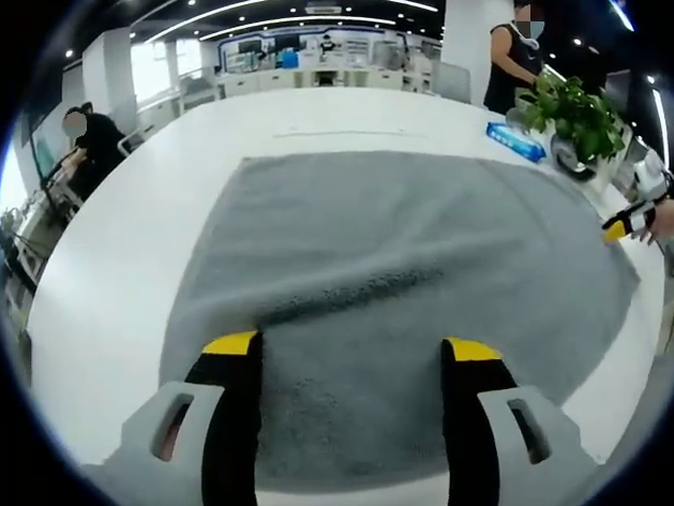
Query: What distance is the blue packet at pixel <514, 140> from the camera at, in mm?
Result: 371 mm
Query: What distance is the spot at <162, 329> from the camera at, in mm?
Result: 120 mm
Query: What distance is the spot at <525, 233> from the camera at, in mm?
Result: 188 mm
